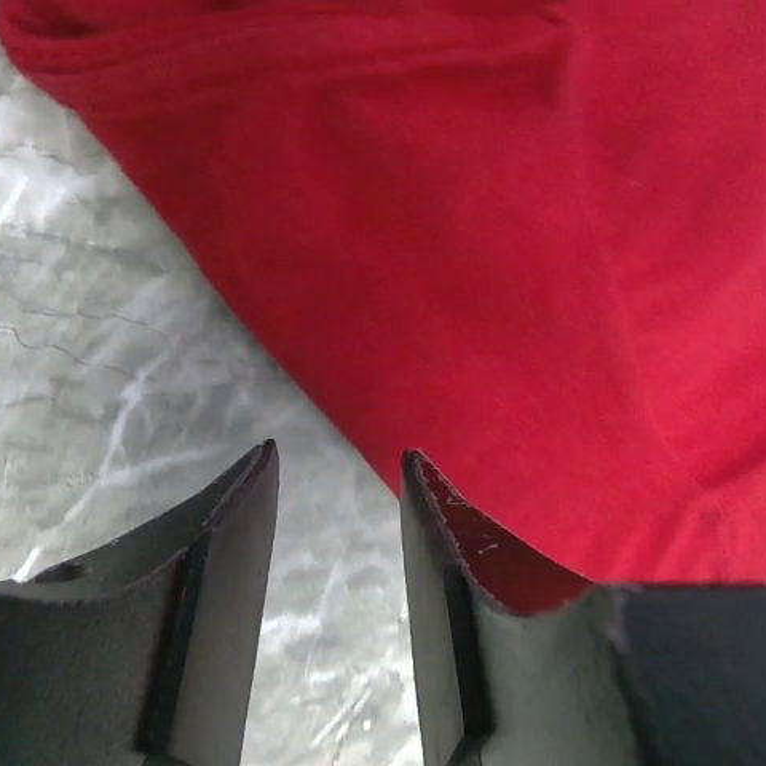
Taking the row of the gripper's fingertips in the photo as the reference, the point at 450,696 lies below it.
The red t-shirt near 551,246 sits 8 centimetres from the gripper's fingertips.
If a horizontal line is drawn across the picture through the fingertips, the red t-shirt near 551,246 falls above it.
